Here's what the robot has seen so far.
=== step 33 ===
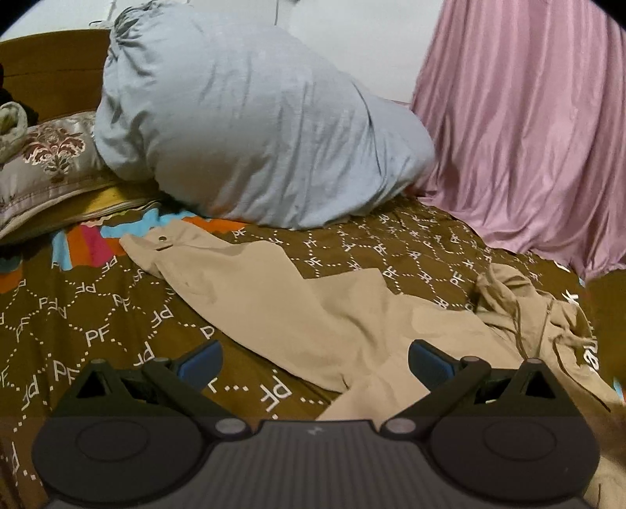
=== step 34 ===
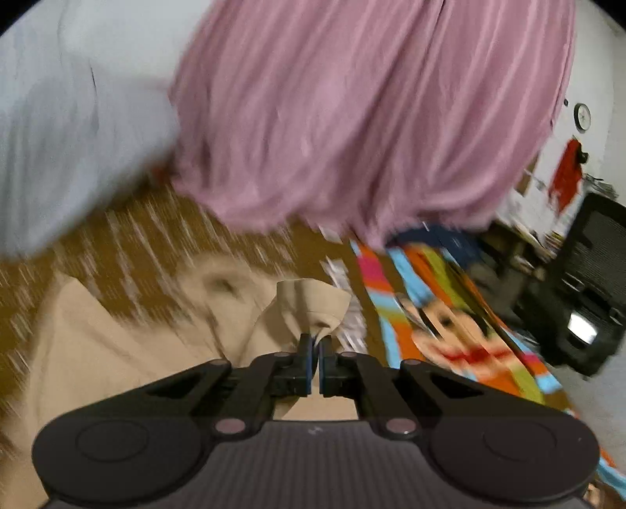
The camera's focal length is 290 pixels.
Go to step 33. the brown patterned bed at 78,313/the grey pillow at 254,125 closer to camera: the brown patterned bed
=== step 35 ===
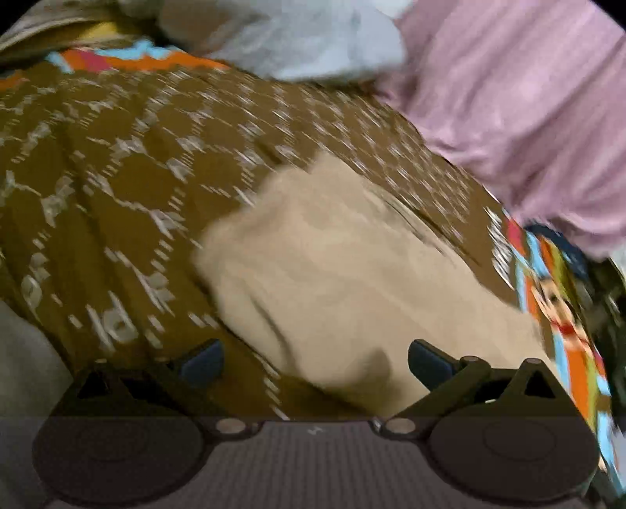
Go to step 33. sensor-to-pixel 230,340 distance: 11.9in
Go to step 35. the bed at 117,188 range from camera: 7.0in
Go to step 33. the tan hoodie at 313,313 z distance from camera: 13.7in
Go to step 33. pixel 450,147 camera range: 39.4in
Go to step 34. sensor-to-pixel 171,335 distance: 14.6in
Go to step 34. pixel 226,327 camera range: 15.6in
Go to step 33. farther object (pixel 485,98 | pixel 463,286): pixel 485,98
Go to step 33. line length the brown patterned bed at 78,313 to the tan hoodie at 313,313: 11.6in
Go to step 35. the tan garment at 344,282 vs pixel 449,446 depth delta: 7.9in
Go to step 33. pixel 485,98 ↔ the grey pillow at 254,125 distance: 36.9in
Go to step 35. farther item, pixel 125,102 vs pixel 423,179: pixel 423,179
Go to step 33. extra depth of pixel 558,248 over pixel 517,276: 16.9in
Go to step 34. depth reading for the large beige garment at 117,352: 12.1in
